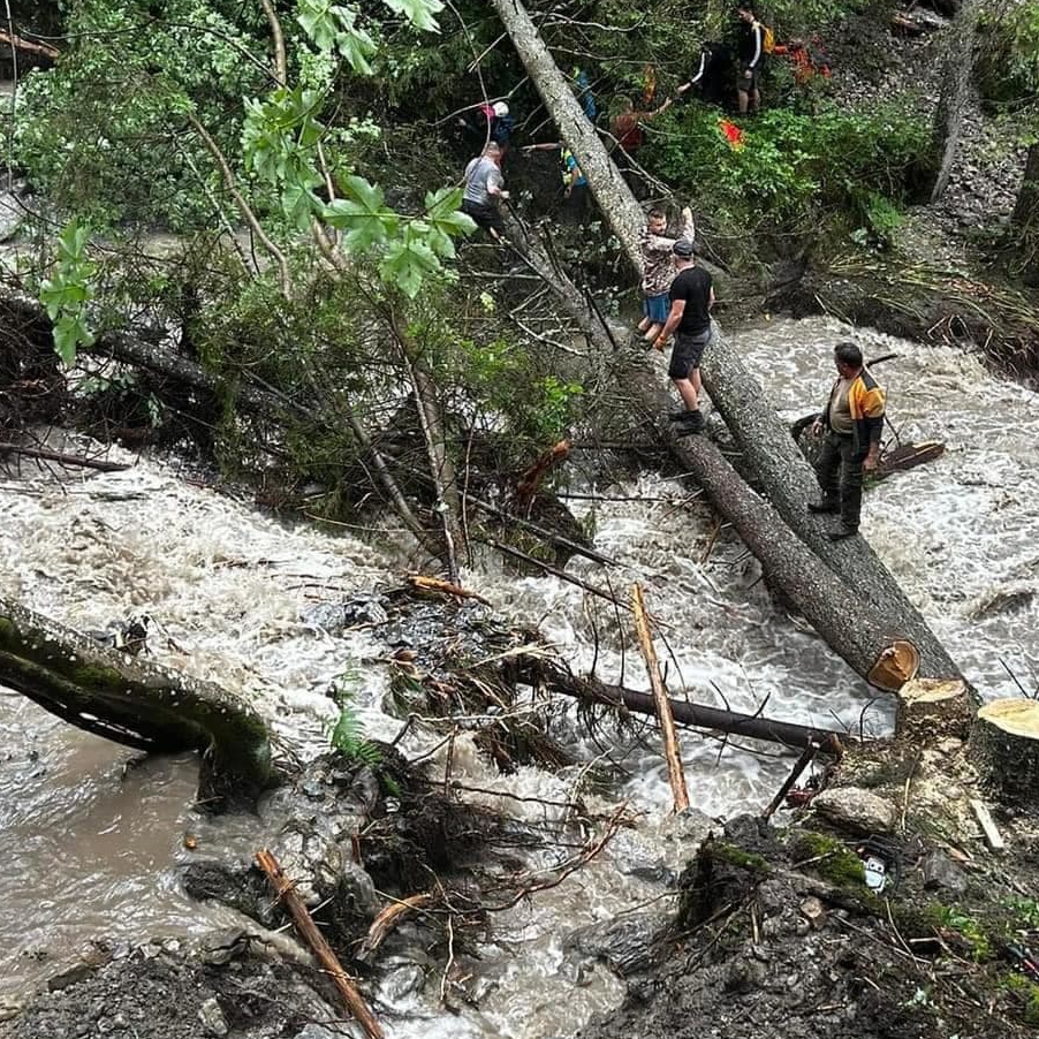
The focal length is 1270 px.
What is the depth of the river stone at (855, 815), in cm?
584.8
